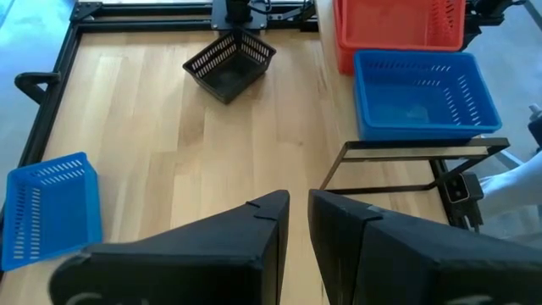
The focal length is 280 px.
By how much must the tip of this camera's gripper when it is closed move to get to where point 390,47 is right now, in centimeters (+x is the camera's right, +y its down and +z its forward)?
(14.8, -16.4, 25.8)

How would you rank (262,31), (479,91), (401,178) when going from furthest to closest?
(262,31) > (401,178) > (479,91)

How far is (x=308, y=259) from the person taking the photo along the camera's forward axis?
445 millimetres

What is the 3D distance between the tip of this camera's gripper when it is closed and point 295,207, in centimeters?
38.3

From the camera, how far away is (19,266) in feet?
1.263

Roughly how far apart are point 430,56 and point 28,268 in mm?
670

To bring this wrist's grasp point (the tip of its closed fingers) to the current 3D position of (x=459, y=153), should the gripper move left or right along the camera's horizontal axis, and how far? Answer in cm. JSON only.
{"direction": "right", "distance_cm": 23.2}

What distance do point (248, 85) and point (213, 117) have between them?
0.105 metres

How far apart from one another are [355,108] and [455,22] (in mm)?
177

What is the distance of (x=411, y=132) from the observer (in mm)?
333

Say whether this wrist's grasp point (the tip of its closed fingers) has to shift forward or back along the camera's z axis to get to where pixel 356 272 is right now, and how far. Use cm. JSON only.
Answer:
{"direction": "back", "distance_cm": 4.7}

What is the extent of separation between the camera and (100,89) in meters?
0.591

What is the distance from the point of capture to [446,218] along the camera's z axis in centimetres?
48.8

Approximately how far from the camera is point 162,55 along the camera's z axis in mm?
646

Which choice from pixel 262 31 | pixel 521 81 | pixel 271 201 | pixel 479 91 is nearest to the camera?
pixel 271 201

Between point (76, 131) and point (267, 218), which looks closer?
point (267, 218)

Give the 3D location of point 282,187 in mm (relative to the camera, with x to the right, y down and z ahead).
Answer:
(16, 60, 500)

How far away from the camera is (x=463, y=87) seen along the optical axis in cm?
37.4

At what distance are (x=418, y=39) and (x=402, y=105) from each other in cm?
11.1

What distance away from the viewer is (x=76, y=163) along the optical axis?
47.0 cm

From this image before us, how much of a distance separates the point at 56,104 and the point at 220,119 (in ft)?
1.129

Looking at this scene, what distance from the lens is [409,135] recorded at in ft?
1.111

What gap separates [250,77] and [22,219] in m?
0.460

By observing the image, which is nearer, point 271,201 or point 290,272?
point 271,201

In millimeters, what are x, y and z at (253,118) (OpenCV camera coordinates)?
(-41, -75, 568)

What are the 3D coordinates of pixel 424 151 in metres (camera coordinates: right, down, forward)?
(0.193, -0.004, 0.347)

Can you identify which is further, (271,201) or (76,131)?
(76,131)
